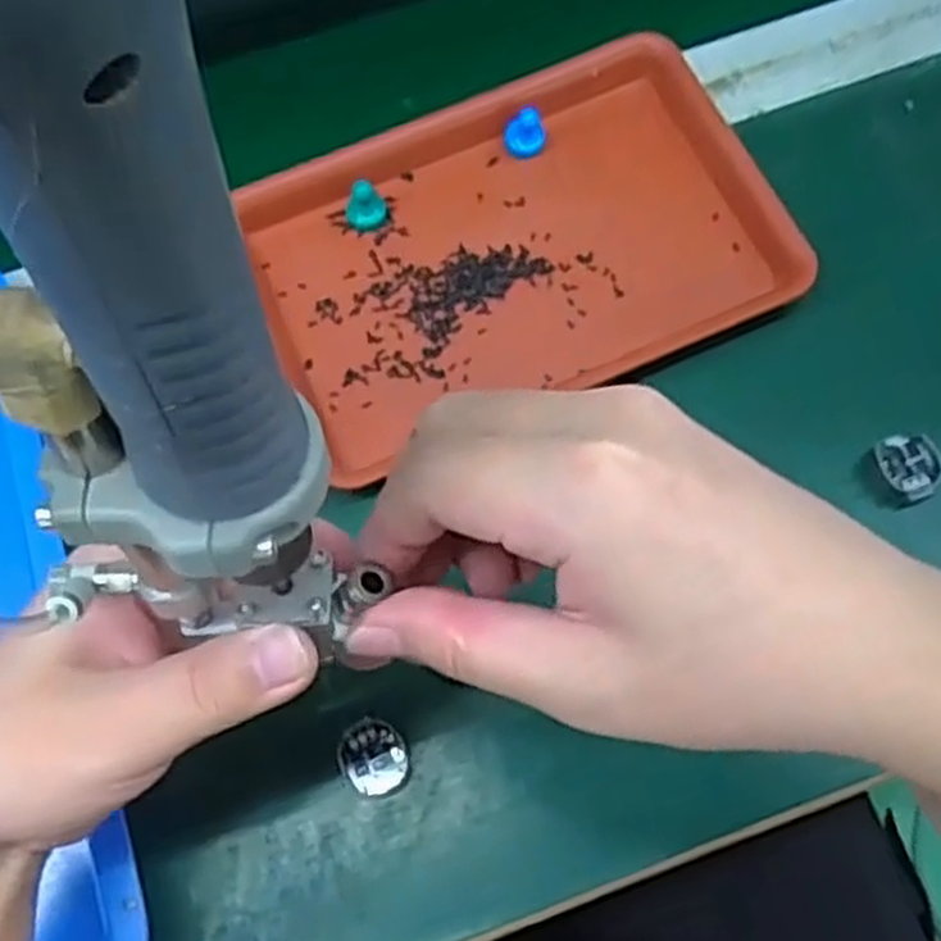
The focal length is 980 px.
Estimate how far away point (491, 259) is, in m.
0.43
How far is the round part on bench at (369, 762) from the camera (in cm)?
37.6
